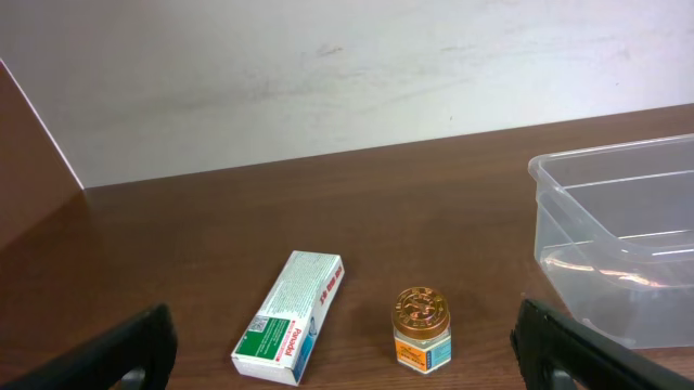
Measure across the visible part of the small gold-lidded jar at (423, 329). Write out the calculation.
True size ≈ 3.7 cm
Opposite edges: (393, 331), (449, 328)
Size in pixels = √((449 - 393)² + (331 - 328)²) = 56 px
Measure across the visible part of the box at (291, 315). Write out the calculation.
True size ≈ 5.3 cm
Opposite edges: (262, 303), (321, 328)
Size in pixels = √((321 - 262)² + (328 - 303)²) = 64 px
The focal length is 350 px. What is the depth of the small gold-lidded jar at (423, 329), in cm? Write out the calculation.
Depth = focal length × true size / size in pixels = 350 × 3.7 / 56 = 23.1 cm
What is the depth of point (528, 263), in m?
0.327
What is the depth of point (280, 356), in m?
0.248
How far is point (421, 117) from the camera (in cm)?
59.7
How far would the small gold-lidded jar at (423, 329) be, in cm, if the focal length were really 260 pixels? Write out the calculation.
Depth = focal length × true size / size in pixels = 260 × 3.7 / 56 = 17.2 cm
